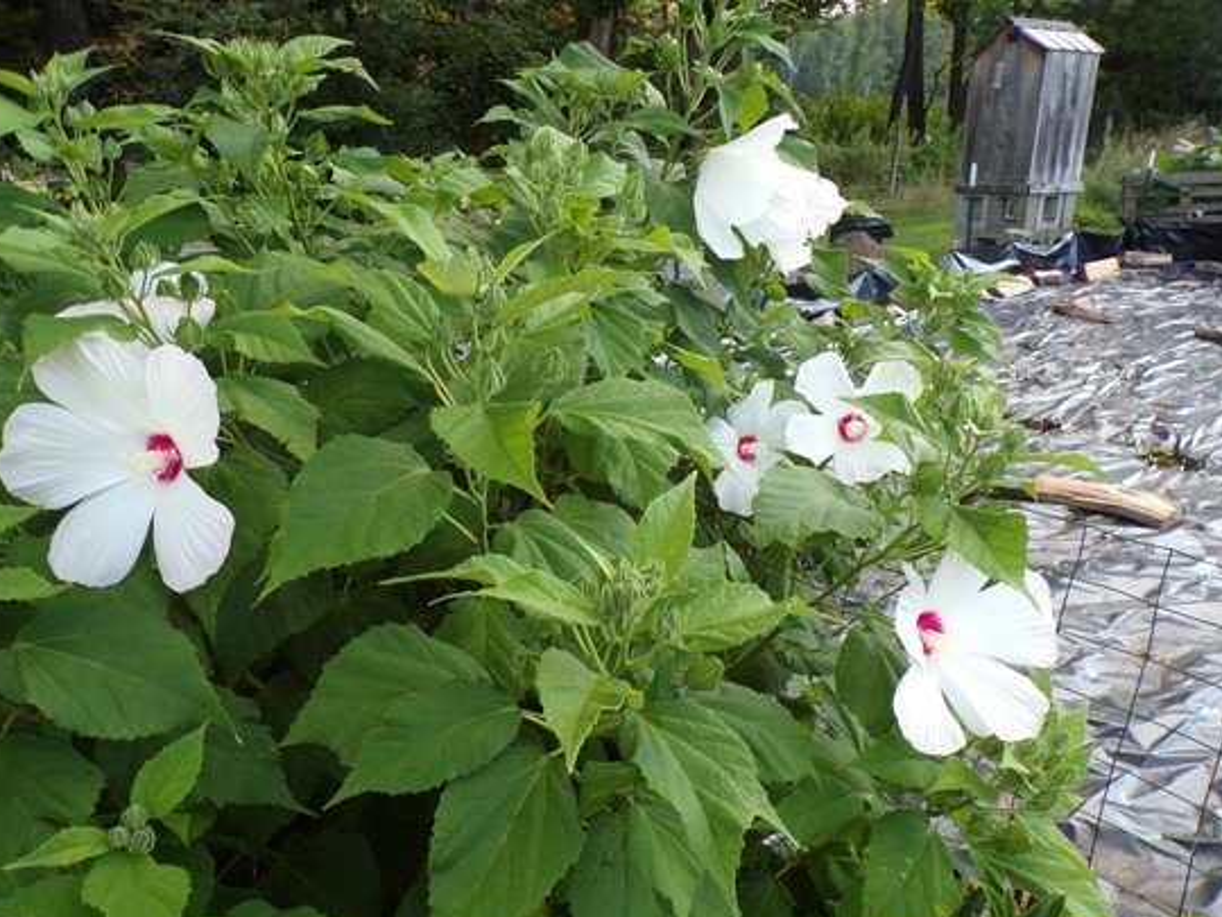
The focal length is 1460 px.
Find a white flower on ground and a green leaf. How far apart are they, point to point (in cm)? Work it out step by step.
White flower on ground: pixel (121, 460), depth ≈ 97.9 cm
Green leaf: pixel (107, 671), depth ≈ 93.9 cm
Gap across the image ≈ 13.7 cm
Depth gap = 97.9 − 93.9 = 4.0 cm
Straight-line distance = √(gap across the image² + depth gap²) = √(13.7² + 4.0²) = 14.3 cm
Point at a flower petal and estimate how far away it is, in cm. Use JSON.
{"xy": [62, 456], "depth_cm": 97.2}
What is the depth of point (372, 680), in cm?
98.7
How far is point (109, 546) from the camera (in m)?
0.963
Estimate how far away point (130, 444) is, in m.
0.981
